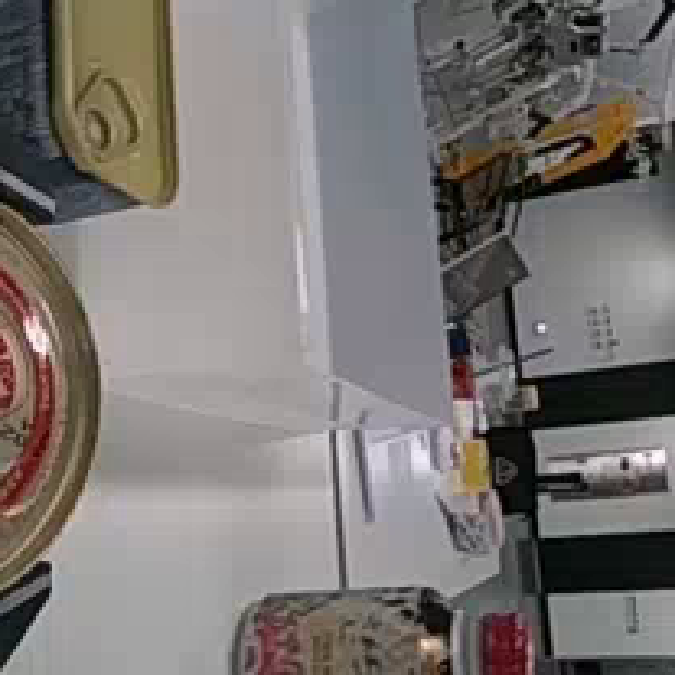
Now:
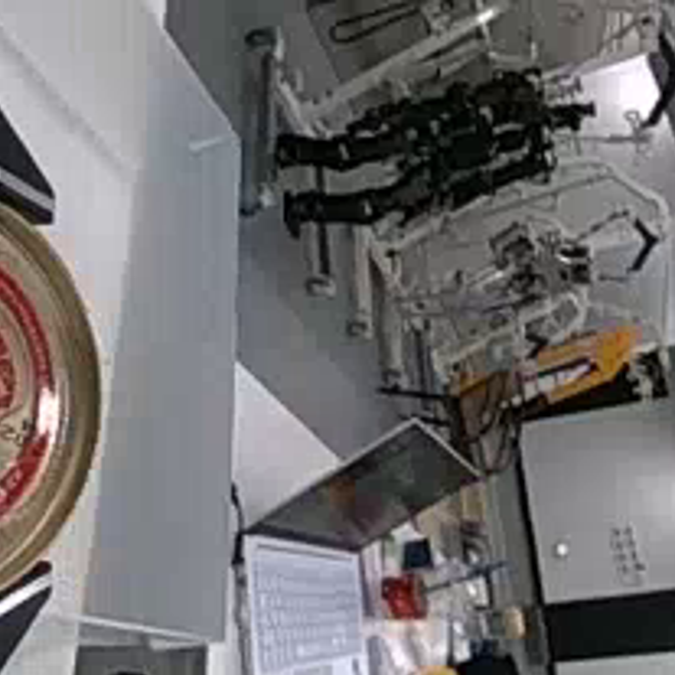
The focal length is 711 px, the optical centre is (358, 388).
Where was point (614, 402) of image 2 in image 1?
[605, 181]
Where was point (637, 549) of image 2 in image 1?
[612, 326]
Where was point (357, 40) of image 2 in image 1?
out of view
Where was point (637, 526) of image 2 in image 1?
[614, 305]
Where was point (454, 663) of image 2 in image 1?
[480, 433]
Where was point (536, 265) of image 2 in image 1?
[546, 36]
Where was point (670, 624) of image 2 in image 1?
[637, 395]
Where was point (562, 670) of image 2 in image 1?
[538, 436]
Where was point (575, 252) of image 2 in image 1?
[589, 20]
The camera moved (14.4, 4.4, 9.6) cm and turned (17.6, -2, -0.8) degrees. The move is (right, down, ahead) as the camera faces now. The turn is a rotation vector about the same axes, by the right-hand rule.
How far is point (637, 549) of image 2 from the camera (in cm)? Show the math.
Same point in image 1: (612, 326)
Lens distortion: small
Corrected for the turn = (612, 326) rotated by (-17.6, 2, 0.8) degrees = (646, 552)
Parallax in x = 646 − 637 = 9 px, too small to triangulate
Depth ≈ 754.4 cm
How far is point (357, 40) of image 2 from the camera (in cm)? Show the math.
Same point in image 1: out of view, so can't triangulate
Depth ≈ 412.7 cm
